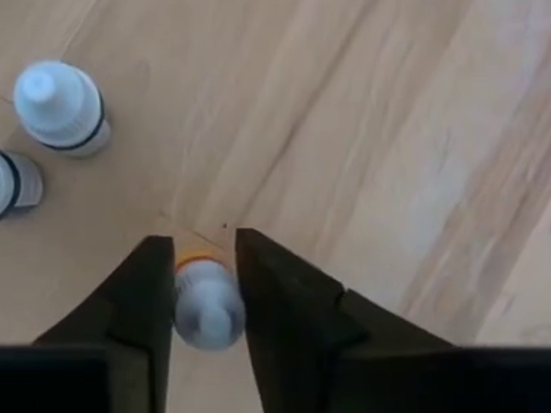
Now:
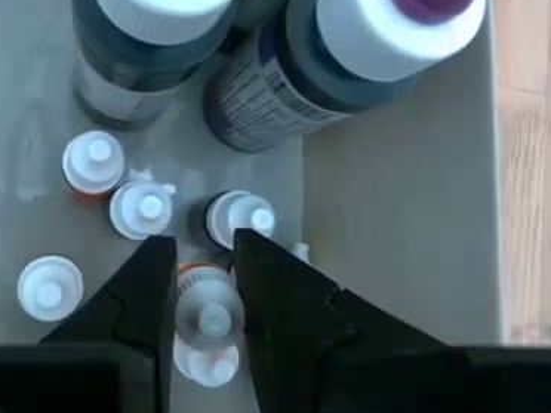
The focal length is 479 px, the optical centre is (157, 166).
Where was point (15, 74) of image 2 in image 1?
out of view
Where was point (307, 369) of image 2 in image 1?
on the gripper
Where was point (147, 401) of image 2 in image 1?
on the gripper
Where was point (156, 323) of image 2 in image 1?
on the gripper
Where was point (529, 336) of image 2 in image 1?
out of view
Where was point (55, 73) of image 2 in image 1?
out of view
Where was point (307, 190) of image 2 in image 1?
out of view
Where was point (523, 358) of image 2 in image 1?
on the gripper
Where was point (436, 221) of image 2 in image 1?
out of view
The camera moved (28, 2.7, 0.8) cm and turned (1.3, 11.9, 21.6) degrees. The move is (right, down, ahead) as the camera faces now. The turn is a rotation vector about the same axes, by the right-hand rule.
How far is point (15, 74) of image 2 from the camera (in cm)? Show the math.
In image 1: out of view, so can't triangulate
Depth ≈ 16.8 cm
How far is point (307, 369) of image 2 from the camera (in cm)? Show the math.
In image 1: it moves with the camera, so can't triangulate
Depth ≈ 6.4 cm
